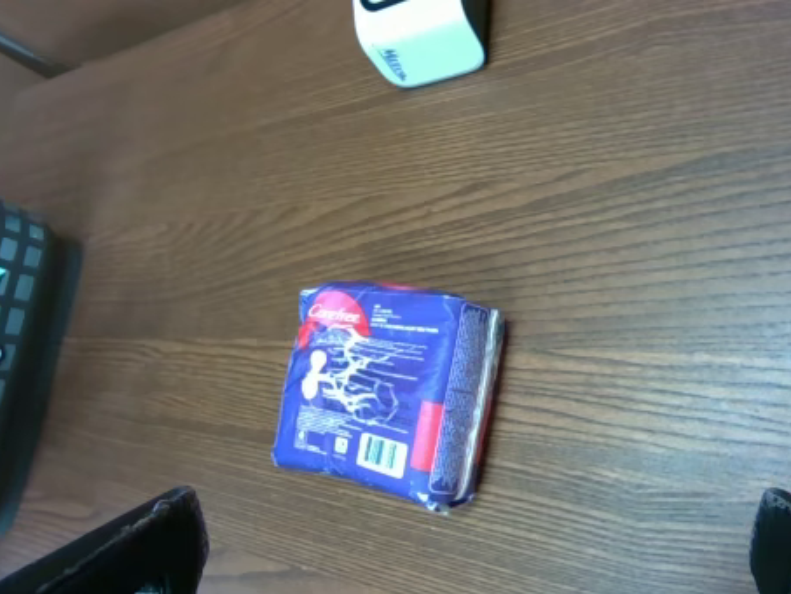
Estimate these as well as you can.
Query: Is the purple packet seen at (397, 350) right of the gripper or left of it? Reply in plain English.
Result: Measured against the claw, the purple packet lies left.
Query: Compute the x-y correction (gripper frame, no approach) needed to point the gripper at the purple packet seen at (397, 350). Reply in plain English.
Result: The in-plane displacement from the gripper axis to the purple packet seen at (397, 350) amounts to 0.047 m to the left and 0.088 m down.
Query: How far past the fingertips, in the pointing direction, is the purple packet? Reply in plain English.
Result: In the pointing direction, the distance still to close between the jaws and the purple packet is 0.223 m.
